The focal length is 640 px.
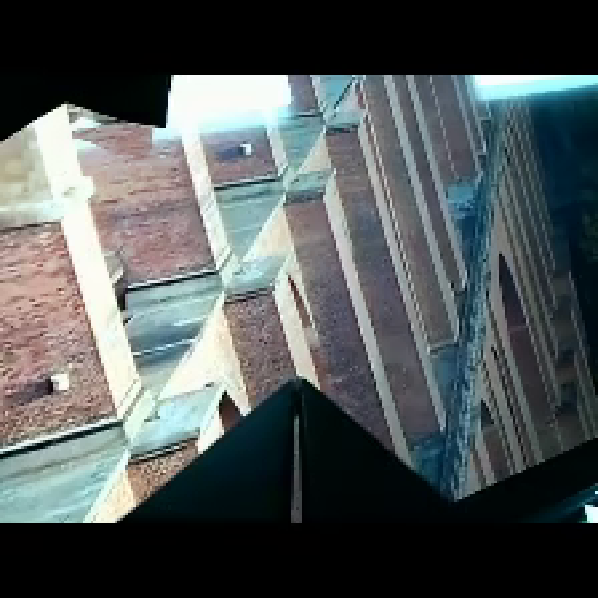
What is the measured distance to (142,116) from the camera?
1.296ft
